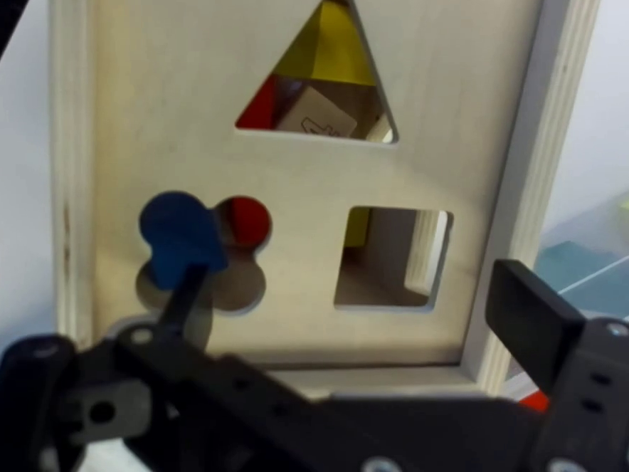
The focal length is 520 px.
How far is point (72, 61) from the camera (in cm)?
12.4
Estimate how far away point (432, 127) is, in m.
0.154
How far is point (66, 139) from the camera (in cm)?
12.9
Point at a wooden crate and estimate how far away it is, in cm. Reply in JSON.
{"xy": [175, 29], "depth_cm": 13.4}
